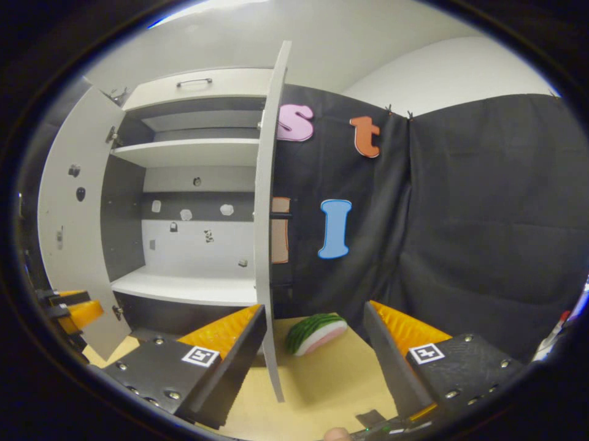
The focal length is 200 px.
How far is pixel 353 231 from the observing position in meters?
0.862

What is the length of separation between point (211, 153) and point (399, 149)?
93.6 cm

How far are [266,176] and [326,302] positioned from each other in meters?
0.828

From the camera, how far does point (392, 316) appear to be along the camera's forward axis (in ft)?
0.357

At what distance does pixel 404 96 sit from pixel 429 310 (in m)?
1.646

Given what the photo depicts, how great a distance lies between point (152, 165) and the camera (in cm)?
52.4

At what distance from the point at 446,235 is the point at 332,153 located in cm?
66.5

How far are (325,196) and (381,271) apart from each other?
52.0cm

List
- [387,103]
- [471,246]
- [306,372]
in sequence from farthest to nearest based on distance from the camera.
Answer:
[387,103] → [471,246] → [306,372]

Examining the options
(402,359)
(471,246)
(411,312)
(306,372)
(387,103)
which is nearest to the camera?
(402,359)

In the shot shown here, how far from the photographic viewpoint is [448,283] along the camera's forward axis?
0.620 m

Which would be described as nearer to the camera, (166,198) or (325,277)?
(166,198)

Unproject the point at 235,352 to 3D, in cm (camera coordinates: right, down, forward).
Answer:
(-3.4, 7.9, 8.0)

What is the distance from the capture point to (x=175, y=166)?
0.575 m

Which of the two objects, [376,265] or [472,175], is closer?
[472,175]

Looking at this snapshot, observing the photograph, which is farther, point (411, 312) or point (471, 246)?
point (411, 312)

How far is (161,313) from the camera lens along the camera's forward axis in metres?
0.574

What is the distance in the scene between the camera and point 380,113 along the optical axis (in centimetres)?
89.4

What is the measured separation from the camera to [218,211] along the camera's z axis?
2.124ft

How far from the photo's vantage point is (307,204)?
79.5 cm

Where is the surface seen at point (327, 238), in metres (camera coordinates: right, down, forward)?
(0.142, 0.087, 0.822)

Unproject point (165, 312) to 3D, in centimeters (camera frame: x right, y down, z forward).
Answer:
(-52.2, 40.2, 57.9)

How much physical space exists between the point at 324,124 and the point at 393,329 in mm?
921
